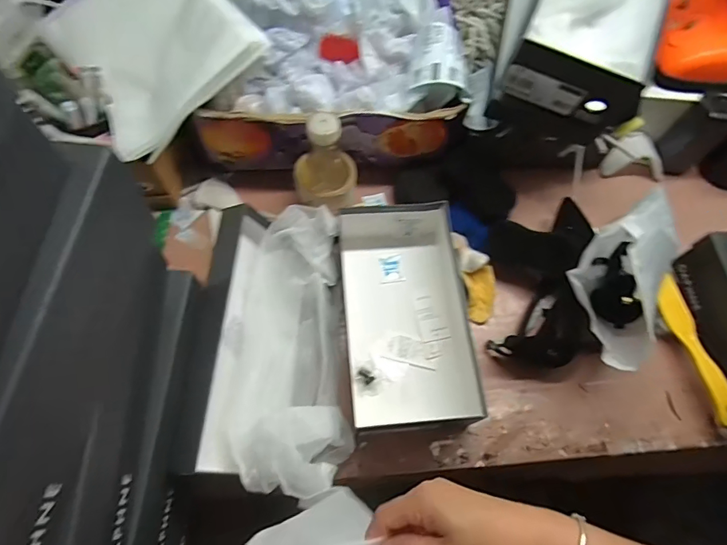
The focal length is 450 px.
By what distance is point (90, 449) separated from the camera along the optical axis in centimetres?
32.0

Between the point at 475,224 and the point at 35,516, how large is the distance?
0.613 meters

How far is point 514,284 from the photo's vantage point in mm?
686

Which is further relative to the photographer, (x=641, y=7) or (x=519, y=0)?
(x=519, y=0)

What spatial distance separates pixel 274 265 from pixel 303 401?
17.9 centimetres

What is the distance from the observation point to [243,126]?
656mm

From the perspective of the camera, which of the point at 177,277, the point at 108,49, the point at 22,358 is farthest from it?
the point at 108,49

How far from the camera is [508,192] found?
686 mm

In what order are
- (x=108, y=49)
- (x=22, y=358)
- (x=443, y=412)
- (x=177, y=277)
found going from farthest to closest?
(x=108, y=49)
(x=443, y=412)
(x=177, y=277)
(x=22, y=358)

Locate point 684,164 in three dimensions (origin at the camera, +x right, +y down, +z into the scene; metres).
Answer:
(0.560, -0.188, 0.787)

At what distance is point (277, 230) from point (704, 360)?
0.593 meters

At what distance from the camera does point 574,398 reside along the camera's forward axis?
616 millimetres

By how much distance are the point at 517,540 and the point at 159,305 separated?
1.207 ft

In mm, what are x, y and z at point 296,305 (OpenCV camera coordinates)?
(-91, 45, 610)

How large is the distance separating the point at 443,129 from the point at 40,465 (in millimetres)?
604

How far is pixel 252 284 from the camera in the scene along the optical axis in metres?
0.572

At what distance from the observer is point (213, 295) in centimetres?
52.1

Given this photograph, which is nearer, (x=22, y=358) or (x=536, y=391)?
(x=22, y=358)

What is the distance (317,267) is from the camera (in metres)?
0.601

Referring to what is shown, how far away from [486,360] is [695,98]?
0.510 m

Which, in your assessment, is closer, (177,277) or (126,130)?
(177,277)

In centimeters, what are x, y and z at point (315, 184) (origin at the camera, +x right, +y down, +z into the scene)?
(-7.0, -12.8, 65.2)

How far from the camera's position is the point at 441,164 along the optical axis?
69.8 centimetres
